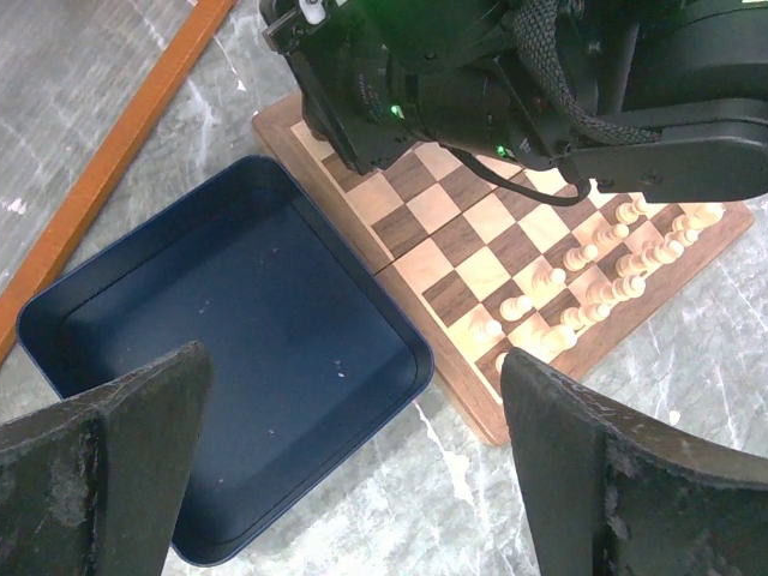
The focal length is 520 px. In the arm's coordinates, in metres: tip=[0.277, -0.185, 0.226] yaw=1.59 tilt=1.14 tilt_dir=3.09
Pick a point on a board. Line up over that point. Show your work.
Board: pixel (456, 384)
Where the gripper would land: (318, 392)
Offset right in the picture ~ 0.092 m
Offset up in the picture ~ 0.006 m
Picture right, in the arm's axes = (cos(yaw), sin(yaw)) = (cos(1.59), sin(1.59)) = (-0.019, 1.000)
Picture up, in the arm's axes = (-sin(yaw), cos(yaw)) = (-1.000, -0.019)
Move = offset right * picture right + offset up * picture up = 0.092 * (-0.019, 1.000) + 0.006 * (-1.000, -0.019) = (-0.008, 0.092) m
Target = tip + move = (0.277, -0.185) + (-0.008, 0.092) = (0.269, -0.093) m
Distance to move = sqrt((-0.008)**2 + 0.092**2) = 0.092 m
Lined up before moving (within 0.02 m)? 0.092 >= 0.02, so no
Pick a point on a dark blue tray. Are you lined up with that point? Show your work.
Dark blue tray: pixel (36, 324)
Where the gripper would land: (318, 392)
Offset right in the picture ~ -0.170 m
Offset up in the picture ~ 0.033 m
Picture right, in the arm's axes = (cos(yaw), sin(yaw)) = (cos(1.59), sin(1.59)) = (-0.019, 1.000)
Picture up, in the arm's axes = (-sin(yaw), cos(yaw)) = (-1.000, -0.019)
Move = offset right * picture right + offset up * picture up = -0.170 * (-0.019, 1.000) + 0.033 * (-1.000, -0.019) = (-0.030, -0.171) m
Target = tip + move = (0.277, -0.185) + (-0.030, -0.171) = (0.247, -0.356) m
Distance to move = sqrt((-0.030)**2 + (-0.171)**2) = 0.174 m
Lined up (within 0.02 m)? 0.174 >= 0.02, so no
